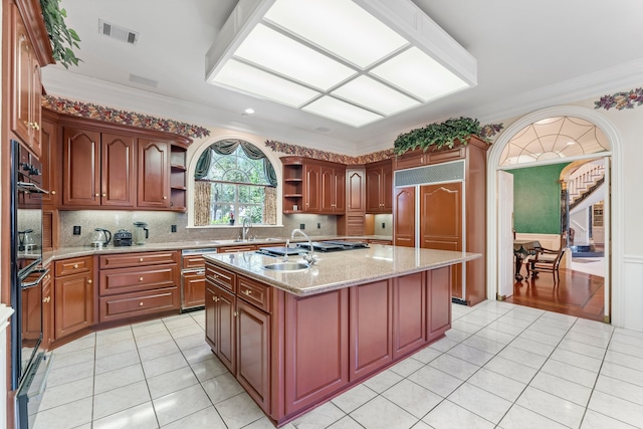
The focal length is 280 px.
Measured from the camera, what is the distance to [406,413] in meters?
1.88

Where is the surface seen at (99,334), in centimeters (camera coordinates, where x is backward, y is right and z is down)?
(-316, -246, 133)

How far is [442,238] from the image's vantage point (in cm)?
438

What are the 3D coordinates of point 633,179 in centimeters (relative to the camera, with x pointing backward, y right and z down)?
(-328, 359, -41)

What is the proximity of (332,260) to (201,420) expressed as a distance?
1430 mm

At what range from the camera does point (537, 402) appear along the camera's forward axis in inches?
77.9

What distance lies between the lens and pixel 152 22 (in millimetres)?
2557

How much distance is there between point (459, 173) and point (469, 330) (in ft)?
7.08

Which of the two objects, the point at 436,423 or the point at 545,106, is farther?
the point at 545,106

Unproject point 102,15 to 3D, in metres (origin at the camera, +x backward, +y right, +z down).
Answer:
(-2.47, -1.90, -1.73)

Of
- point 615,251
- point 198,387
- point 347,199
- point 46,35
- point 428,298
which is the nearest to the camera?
point 46,35

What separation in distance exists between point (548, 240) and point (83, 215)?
10.3 metres

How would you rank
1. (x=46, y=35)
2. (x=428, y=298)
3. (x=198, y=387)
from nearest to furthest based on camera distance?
(x=46, y=35) → (x=198, y=387) → (x=428, y=298)

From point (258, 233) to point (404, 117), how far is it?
3.25m

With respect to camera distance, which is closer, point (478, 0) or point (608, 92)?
point (478, 0)

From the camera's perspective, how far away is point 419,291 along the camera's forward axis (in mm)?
2684

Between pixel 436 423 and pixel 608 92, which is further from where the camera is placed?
pixel 608 92

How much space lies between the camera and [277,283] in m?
1.65

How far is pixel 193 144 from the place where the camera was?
4430 millimetres

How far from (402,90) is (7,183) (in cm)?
284

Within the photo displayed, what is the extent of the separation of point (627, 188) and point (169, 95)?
234 inches

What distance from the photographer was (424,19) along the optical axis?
7.04ft

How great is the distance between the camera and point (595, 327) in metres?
3.32
